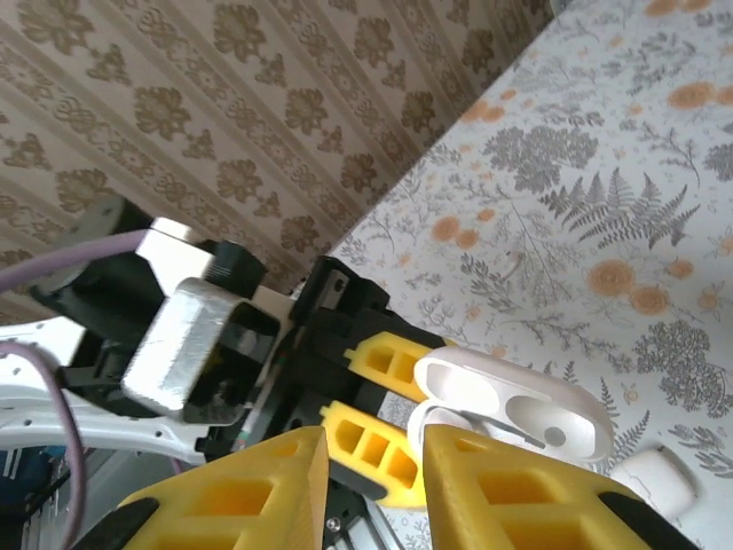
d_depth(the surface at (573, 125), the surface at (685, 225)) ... 0.141 meters
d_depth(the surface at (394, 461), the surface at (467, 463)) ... 0.088 meters
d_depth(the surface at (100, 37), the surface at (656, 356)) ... 0.126 meters
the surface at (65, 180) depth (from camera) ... 0.551 meters
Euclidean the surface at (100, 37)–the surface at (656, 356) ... 0.658 meters
